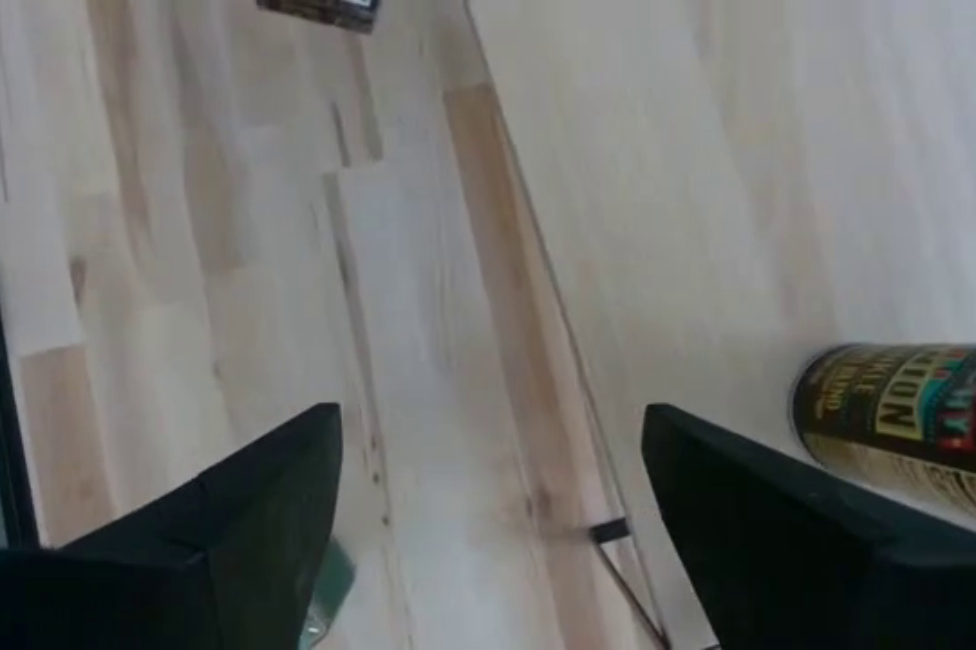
In the pointing direction, the distance still to close between the jaws and the yellow-labelled jar near (911,414) is 39 millimetres.
With respect to the fingers, the yellow-labelled jar near (911,414) is located on the right.
